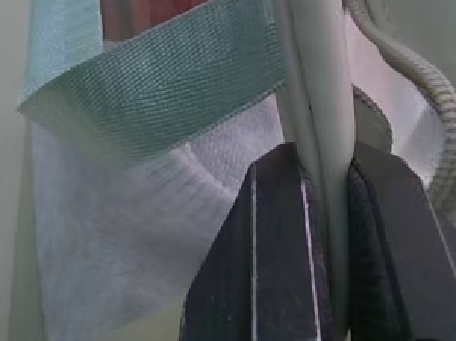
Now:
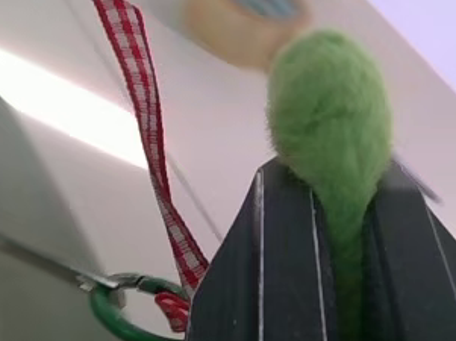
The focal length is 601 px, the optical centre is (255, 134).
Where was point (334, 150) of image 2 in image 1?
moved
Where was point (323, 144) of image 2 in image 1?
moved
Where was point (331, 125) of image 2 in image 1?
moved
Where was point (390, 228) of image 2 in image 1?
on the gripper
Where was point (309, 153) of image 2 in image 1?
moved
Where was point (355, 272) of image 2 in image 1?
on the gripper
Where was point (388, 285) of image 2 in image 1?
on the gripper
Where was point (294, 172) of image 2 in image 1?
on the gripper
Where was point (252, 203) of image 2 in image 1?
on the gripper
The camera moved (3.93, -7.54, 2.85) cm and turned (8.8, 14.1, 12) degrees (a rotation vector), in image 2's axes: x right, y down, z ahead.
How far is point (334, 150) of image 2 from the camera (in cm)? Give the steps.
Same point in image 1: it moved, so can't triangulate
Depth by eye: about 7.6 cm
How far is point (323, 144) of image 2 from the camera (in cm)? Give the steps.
Same point in image 1: it moved, so can't triangulate
Depth by eye: about 7.6 cm
